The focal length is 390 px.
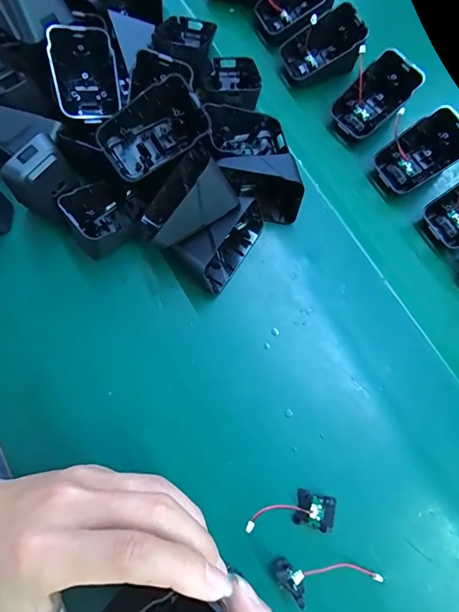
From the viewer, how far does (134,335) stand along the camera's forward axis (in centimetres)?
28.8

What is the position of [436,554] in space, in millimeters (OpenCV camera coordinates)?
(133, 160, 251)

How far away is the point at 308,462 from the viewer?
0.865ft

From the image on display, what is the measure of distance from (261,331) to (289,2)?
0.321m

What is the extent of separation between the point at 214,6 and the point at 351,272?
0.997ft

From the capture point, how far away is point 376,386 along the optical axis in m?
0.277

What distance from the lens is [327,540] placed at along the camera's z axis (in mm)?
249

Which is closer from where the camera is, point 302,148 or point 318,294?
point 318,294

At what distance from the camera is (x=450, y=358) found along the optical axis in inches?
11.73

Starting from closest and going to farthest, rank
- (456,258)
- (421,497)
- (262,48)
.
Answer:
(421,497) → (456,258) → (262,48)

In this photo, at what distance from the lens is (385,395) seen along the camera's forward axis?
27.5 cm

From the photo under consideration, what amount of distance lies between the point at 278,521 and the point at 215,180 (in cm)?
22.1

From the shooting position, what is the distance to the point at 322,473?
0.261 meters

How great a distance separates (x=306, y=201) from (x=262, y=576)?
0.877 ft

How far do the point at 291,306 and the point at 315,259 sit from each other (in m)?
0.043

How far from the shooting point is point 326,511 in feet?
0.814

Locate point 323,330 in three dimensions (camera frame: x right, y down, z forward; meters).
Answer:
(0.069, 0.018, 0.287)

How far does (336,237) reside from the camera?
0.312 m

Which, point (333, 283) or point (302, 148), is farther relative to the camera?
point (302, 148)

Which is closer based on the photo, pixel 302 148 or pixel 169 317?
pixel 169 317

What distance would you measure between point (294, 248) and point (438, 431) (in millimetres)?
165

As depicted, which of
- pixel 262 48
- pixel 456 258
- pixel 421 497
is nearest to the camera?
pixel 421 497

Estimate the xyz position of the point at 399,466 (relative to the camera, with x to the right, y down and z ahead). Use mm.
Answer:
(115, 109, 265)
